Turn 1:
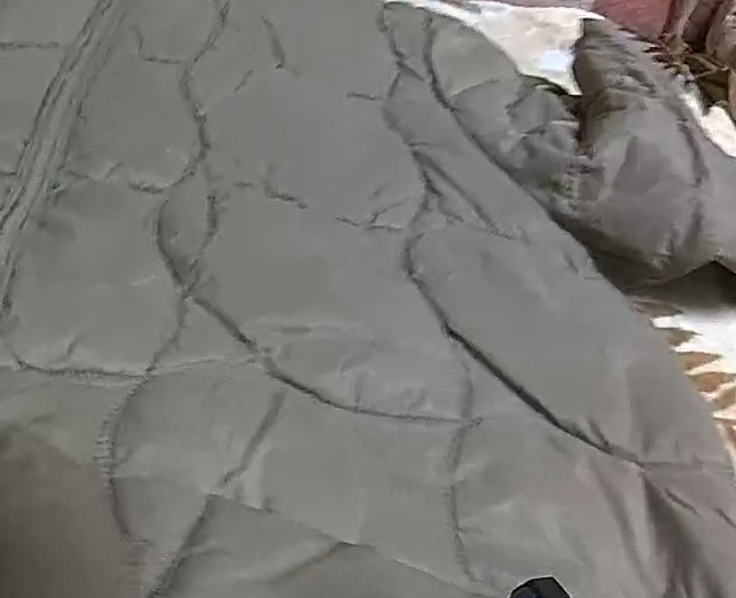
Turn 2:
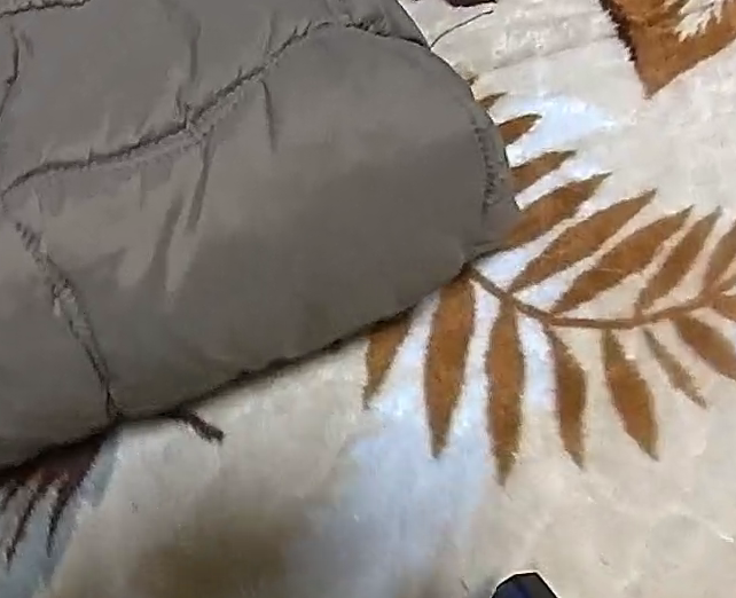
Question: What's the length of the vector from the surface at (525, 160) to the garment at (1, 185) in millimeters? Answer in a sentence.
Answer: The real-world distance between the surface at (525, 160) and the garment at (1, 185) is approximately 161 mm.

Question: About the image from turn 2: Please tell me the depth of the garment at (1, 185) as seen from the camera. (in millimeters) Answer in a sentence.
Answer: The z-distance from the camera to the garment at (1, 185) is 138 mm.

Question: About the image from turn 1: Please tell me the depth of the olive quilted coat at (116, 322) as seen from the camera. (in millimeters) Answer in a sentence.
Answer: The depth at the olive quilted coat at (116, 322) is 206 mm.

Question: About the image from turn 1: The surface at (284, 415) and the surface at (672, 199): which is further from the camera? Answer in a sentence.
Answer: Depth comparison of the surface at (284, 415) and the surface at (672, 199): the farther is the surface at (672, 199).

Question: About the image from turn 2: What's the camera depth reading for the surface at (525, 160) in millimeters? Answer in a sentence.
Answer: By my estimate, the surface at (525, 160) is 229 mm from the camera.

